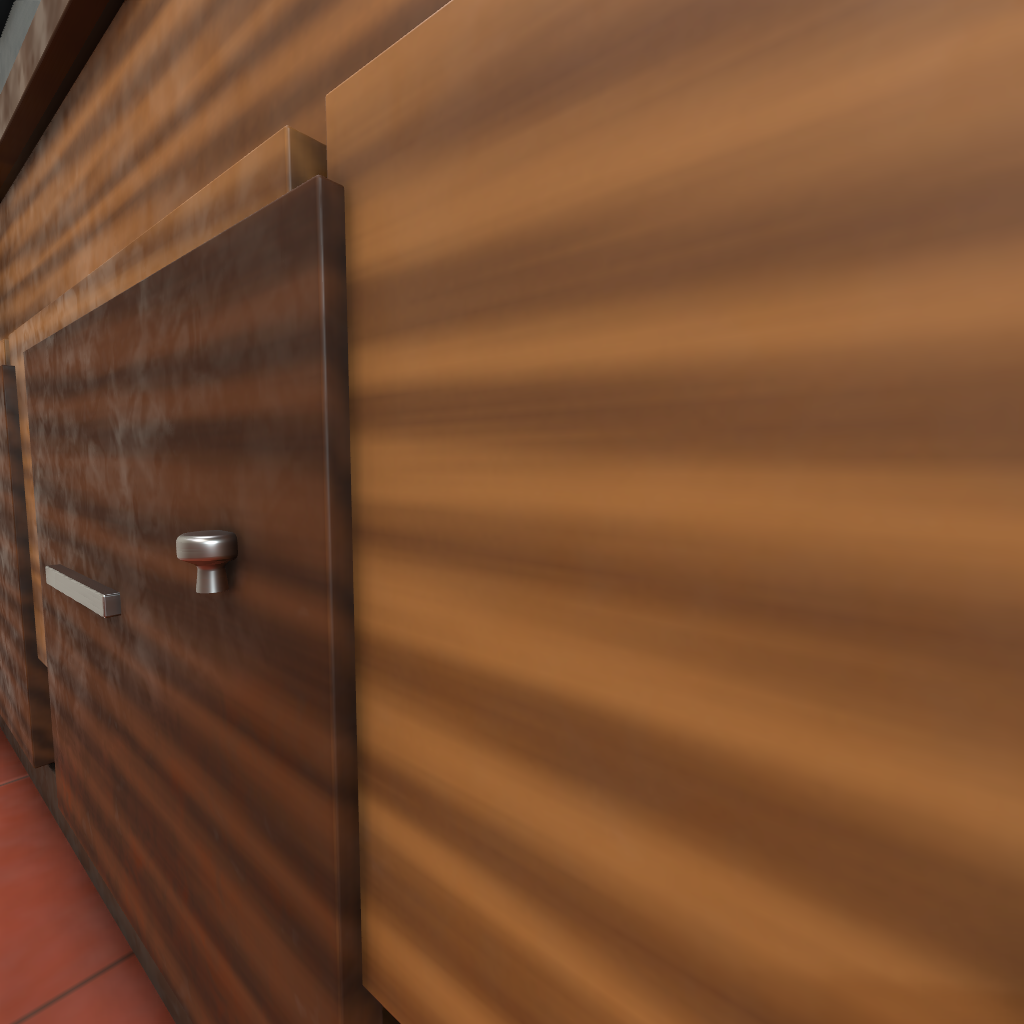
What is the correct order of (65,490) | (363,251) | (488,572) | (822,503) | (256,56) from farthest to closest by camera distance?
(65,490) → (256,56) → (363,251) → (488,572) → (822,503)

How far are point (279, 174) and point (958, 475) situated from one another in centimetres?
28.5

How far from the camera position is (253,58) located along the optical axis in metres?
0.349

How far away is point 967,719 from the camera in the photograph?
10.6cm

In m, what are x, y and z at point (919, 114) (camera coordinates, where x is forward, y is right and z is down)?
(0.104, 0.080, -0.078)

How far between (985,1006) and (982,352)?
130mm

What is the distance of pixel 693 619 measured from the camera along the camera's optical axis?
0.139m

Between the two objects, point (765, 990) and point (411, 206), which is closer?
point (765, 990)

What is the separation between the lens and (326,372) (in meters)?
0.217

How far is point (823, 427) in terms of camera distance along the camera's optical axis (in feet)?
0.386

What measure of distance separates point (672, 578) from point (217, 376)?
0.827 feet

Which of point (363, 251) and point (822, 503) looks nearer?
point (822, 503)

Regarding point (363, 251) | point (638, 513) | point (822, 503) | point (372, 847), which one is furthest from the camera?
point (372, 847)

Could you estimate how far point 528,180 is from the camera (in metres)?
0.162

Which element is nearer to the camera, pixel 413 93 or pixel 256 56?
pixel 413 93

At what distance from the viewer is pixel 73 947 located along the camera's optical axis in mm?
513

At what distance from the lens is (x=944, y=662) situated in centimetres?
10.7

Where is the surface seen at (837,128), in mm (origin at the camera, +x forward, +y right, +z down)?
(112, 69, -81)

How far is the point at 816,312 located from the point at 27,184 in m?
1.048

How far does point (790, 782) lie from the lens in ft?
0.417

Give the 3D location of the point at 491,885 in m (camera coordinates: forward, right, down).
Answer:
(0.192, -0.007, 0.135)

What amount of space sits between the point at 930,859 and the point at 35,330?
2.578 ft

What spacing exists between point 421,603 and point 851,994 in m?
0.159
